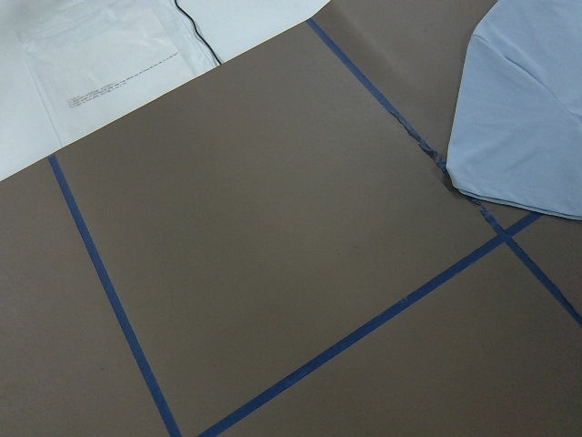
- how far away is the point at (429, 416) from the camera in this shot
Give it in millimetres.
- approx. 405 mm
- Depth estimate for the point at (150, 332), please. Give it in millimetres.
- approx. 455 mm
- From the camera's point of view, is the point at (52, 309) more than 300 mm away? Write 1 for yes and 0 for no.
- 1
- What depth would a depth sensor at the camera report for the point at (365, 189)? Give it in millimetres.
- approx. 501 mm
